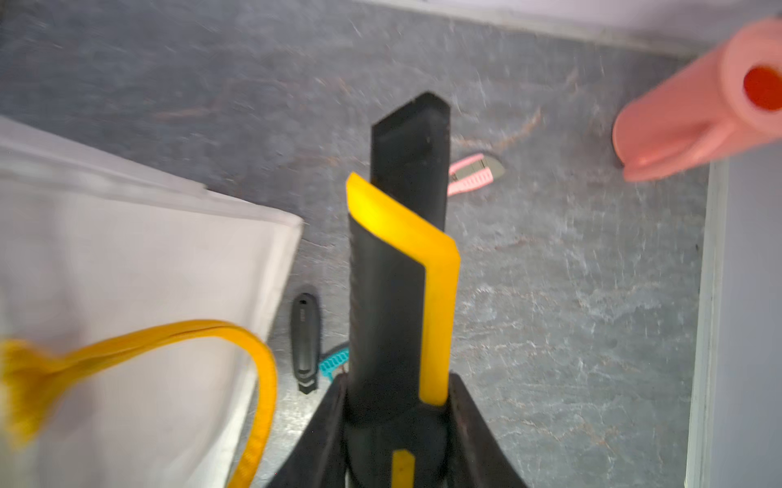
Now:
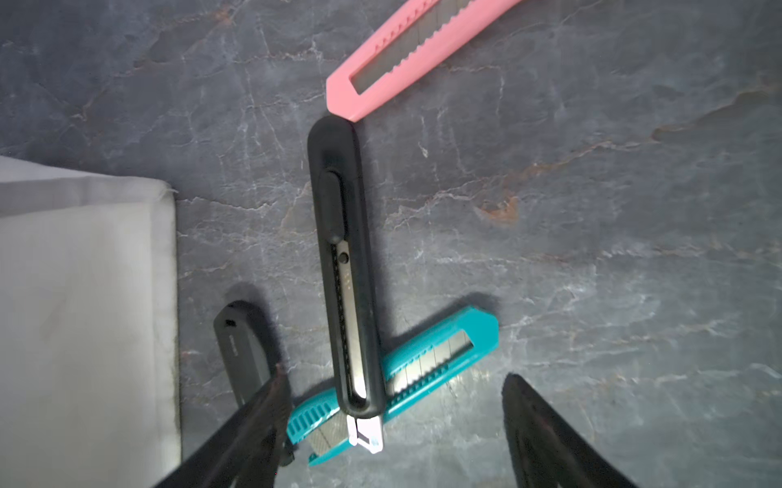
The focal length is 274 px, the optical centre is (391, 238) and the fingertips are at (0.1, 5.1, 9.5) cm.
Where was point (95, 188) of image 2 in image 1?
[273, 214]
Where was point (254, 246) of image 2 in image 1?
[320, 265]
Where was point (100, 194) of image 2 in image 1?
[275, 217]
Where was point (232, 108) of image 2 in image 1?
[326, 198]
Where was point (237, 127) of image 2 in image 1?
[326, 207]
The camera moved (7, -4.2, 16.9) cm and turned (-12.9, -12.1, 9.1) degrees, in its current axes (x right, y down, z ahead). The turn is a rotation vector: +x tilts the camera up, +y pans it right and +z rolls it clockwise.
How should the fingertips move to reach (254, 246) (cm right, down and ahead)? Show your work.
In image 1: (320, 265)
Lens distortion: small
Corrected for the turn = (320, 265) rotated by (12.9, 12.1, -9.1) degrees = (380, 209)
Parallax in x = 380 - 254 = 126 px
Pixels from centre = 380 - 391 = -11 px
Depth = (focal length * move right - pixels from centre * move ahead) / parallax = (274 * 7 - (-11) * 16.9) / 126 = (1918 - (-185.9)) / 126 = 2103.9 / 126 = 16.7 cm
Right of the camera = (x - centre x) * depth / focal length = (254 - 391) * 16.7 / 274 = -8.3 cm
Down from the camera = (y - centre y) * depth / focal length = (246 - 238) * 16.7 / 274 = 0.5 cm
From the fingertips = (right, down, depth) - fingertips = (-8.3, 0.5, 16.7) - (0.1, 5.1, 9.5) = (-8.4, -4.6, 7.2) cm
Between the fingers? no
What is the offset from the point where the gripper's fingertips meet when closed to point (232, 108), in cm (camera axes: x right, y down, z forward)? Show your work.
In image 1: (326, 198)
Lens distortion: small
Corrected for the turn = (326, 198) rotated by (12.9, 12.1, -9.1) degrees = (373, 141)
Parallax in x = 373 - 232 = 141 px
Pixels from centre = 373 - 391 = -18 px
Depth = (focal length * move right - pixels from centre * move ahead) / parallax = (274 * 7 - (-18) * 16.9) / 141 = (1918 - (-304.2)) / 141 = 2222.2 / 141 = 15.8 cm
Right of the camera ≈ -9.2 cm
Down from the camera ≈ -7.0 cm
From the fingertips = (right, down, depth) - fingertips = (-9.2, -7.0, 15.8) - (0.1, 5.1, 9.5) = (-9.3, -12.1, 6.3) cm
Between the fingers? no
